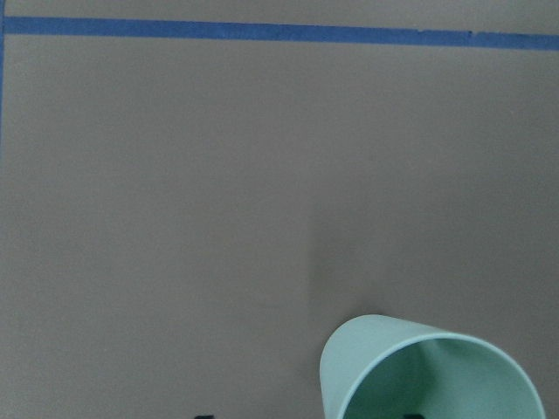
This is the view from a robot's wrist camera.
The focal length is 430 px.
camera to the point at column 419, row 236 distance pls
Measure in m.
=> about 0.241m
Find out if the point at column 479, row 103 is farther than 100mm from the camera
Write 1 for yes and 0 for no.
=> 1
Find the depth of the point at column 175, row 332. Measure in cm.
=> about 22.9cm
